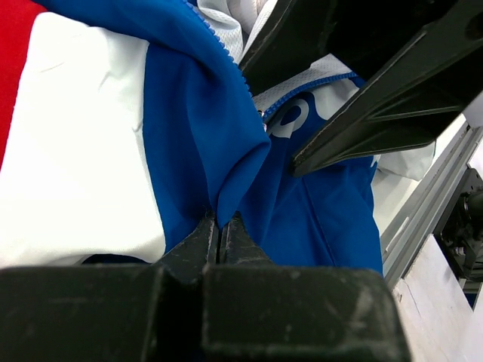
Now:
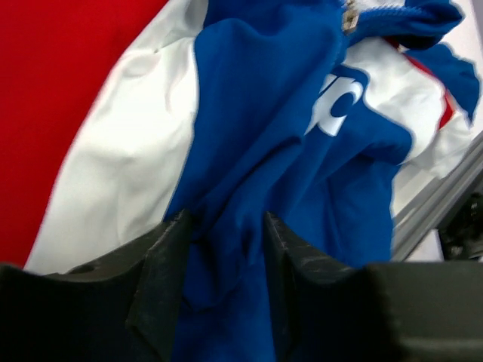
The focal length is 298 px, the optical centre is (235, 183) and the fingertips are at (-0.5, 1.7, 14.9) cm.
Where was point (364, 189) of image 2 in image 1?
[341, 199]
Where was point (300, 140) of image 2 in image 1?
[262, 144]
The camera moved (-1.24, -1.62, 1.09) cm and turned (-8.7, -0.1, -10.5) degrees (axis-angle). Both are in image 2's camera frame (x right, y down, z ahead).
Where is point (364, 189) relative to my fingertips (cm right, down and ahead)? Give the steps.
Same point in image 1: (341, 199)
Lens distortion: small
With the camera's turn undone = (341, 199) rotated by (8.7, 0.1, 10.5) degrees = (341, 173)
Parallax in x = 341 − 364 = -23 px
Pixels from centre = 341 − 235 = 106 px
Depth = (focal length × move right − pixels from centre × move ahead) / parallax = (298 × (-1.24) − 106 × 1.09) / (-23) = (-369.52 − 115.54) / (-23) = -485.06 / (-23) = 21.1 cm
Right of the camera = (x − centre x) × depth / focal length = (364 − 235) × 21.1 / 298 = 9.1 cm
Down from the camera = (y − centre y) × depth / focal length = (189 − 183) × 21.1 / 298 = 0.4 cm
From the fingertips = (right, down, depth) − fingertips = (9.1, 0.4, 21.1) − (-0.5, 1.7, 14.9) = (9.6, -1.3, 6.2) cm
Between the fingers? no
